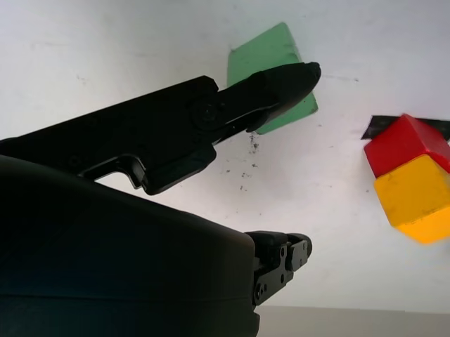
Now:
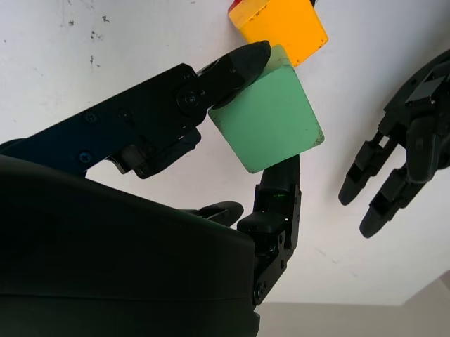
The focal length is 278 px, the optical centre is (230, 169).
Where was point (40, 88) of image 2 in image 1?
[201, 205]
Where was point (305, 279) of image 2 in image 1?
[421, 299]
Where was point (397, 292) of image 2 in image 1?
out of view
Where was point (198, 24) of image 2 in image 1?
[332, 159]
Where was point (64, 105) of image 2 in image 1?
[217, 213]
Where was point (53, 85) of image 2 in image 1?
[210, 203]
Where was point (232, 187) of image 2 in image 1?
[352, 246]
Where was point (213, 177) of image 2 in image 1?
[335, 241]
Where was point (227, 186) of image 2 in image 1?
[347, 246]
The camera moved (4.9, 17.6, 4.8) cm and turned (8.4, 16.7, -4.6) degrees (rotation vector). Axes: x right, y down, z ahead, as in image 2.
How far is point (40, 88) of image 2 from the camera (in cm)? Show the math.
Match in image 1: (201, 205)
Lens distortion: small
Without the rotation = (201, 205) rotated by (-8.4, -16.7, 4.6) degrees = (106, 246)
Disparity in y = 246 - 88 = 158 px
Pixels from centre = 246 - 169 = 77 px
Depth = (focal length · move down - pixels from centre · move ahead) / disparity = (278 · 17.6 - 77 · 4.8) / 158 = (4892.8 - 369.6) / 158 = 4523.2 / 158 = 28.6 cm
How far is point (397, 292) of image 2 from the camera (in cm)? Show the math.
Match in image 1: out of view, so can't triangulate
Depth by eye ≈ 75.9 cm
